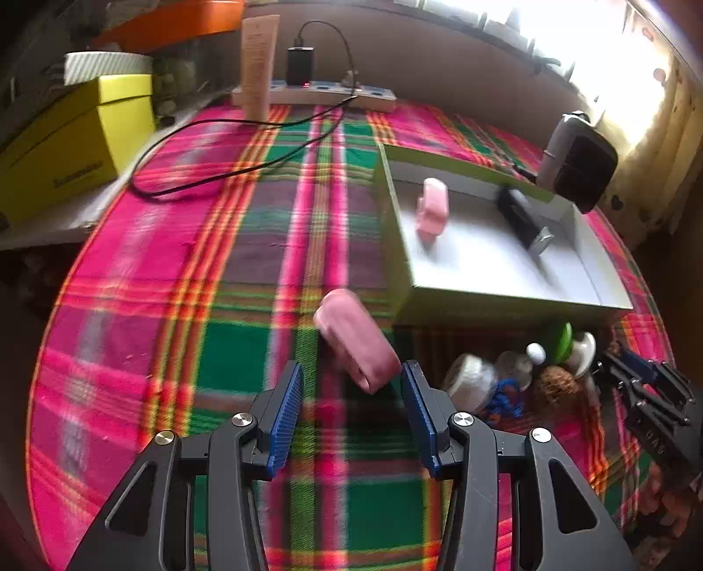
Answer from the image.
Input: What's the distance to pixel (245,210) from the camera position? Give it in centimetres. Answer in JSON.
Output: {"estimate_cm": 18.2}
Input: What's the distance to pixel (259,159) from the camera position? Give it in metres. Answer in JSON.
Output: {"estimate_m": 0.221}
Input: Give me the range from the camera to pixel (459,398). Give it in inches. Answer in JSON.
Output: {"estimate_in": 4.3}
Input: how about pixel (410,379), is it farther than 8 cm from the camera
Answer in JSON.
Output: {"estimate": true}
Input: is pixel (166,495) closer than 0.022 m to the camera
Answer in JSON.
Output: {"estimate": false}
